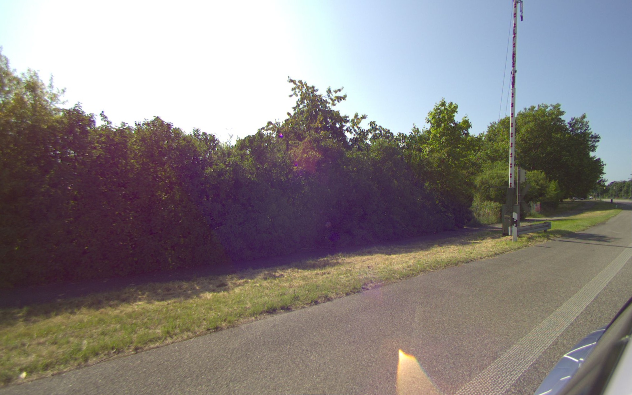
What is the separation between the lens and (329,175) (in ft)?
43.7

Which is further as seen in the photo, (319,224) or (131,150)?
(319,224)

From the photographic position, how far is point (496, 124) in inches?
2606

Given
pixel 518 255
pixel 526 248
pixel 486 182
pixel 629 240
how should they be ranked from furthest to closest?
1. pixel 486 182
2. pixel 629 240
3. pixel 526 248
4. pixel 518 255

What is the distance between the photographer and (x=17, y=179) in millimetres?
6694

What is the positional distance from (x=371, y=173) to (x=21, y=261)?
40.4 feet

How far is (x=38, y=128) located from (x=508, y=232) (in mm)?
15977

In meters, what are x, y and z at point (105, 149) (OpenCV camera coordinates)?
(-4.93, -1.01, 7.80)

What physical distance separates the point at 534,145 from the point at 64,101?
66.3 metres

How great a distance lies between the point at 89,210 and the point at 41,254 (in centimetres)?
123

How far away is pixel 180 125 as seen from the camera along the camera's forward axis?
9342 millimetres

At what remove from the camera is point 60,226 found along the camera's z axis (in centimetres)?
719

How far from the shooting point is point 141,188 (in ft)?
25.7

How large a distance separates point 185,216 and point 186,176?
155 centimetres

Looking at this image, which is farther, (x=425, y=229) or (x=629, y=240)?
(x=425, y=229)

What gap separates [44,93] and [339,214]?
9608 mm

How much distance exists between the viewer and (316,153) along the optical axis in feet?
42.1

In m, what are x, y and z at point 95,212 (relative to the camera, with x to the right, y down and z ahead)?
(-4.92, 0.42, 7.44)

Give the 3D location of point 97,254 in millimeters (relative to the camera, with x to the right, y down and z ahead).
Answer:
(-4715, 1285, 7188)

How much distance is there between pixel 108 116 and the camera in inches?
353

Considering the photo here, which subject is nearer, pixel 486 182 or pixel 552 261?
pixel 552 261

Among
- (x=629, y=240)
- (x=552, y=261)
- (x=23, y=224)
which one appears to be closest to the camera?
(x=23, y=224)

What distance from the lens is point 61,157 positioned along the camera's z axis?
791cm
